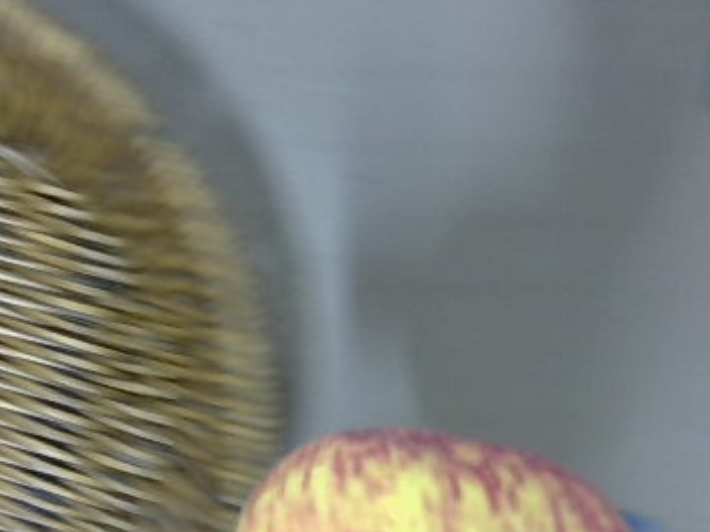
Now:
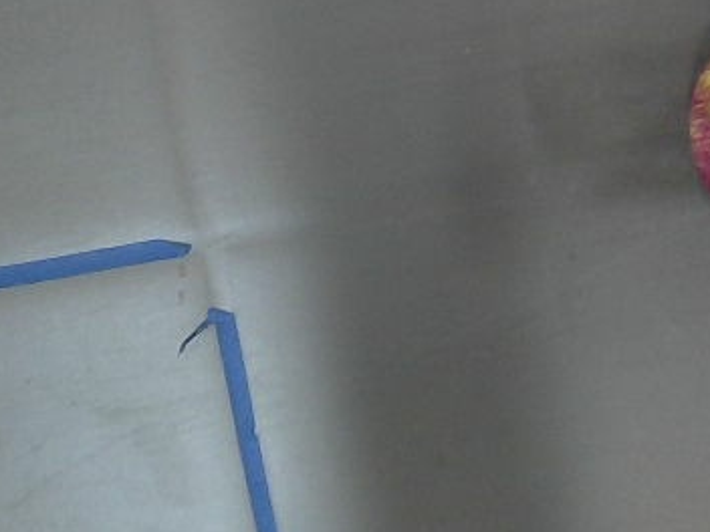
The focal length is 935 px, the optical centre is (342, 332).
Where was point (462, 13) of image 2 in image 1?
out of view
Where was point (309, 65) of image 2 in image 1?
out of view
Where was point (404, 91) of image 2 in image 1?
out of view
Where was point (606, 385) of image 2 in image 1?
out of view
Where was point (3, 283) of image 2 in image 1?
out of view
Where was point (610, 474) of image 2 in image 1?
out of view
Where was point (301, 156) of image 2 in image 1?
out of view
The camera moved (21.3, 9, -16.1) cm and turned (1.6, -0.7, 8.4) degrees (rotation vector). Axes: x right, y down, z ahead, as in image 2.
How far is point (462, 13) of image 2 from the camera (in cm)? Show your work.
Match in image 1: out of view, so can't triangulate
Depth by eye ~ 40.4 cm
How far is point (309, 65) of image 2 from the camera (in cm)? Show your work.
Match in image 1: out of view, so can't triangulate
Depth by eye ~ 40.8 cm
